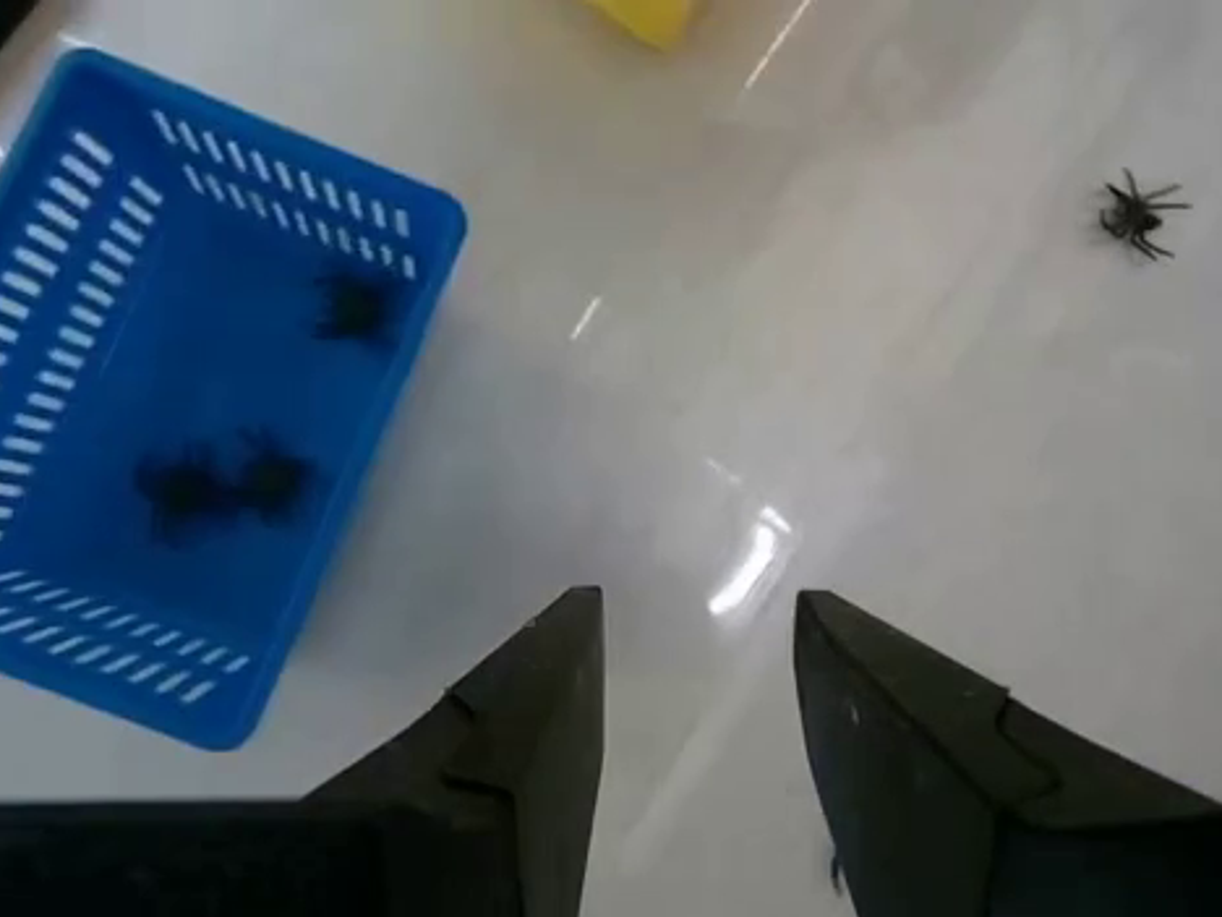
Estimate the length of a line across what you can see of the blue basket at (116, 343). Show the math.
Actual span ≈ 15.3 cm
Opposite edges: (17, 676), (252, 117)
Span in pixels = √((252 − 17)² + (676 − 117)²) = 606 px
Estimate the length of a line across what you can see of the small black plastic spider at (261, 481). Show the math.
Actual span ≈ 2.1 cm
Opposite edges: (246, 505), (283, 449)
Span in pixels = √((283 − 246)² + (505 − 449)²) = 67 px
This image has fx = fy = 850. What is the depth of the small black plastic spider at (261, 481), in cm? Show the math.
Distance from the camera = focal length × actual span / span in pixels = 850 × 2.1 / 67 = 26.6 cm
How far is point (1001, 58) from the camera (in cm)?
30.5
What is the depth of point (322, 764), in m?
0.26
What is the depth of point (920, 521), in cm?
28.7
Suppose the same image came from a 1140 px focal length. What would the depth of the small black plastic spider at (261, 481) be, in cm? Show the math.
Distance from the camera = focal length × actual span / span in pixels = 1140 × 2.1 / 67 = 35.7 cm
